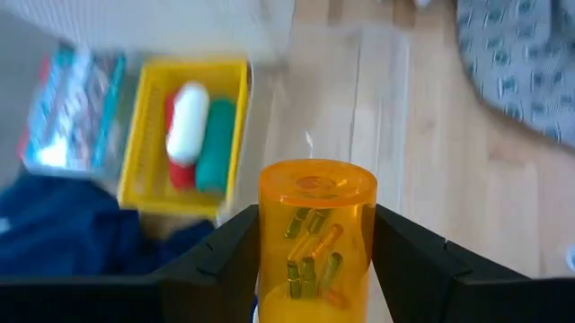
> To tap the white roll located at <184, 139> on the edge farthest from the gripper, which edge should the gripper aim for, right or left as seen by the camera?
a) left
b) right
a
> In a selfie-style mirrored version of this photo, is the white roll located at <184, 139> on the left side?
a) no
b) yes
a
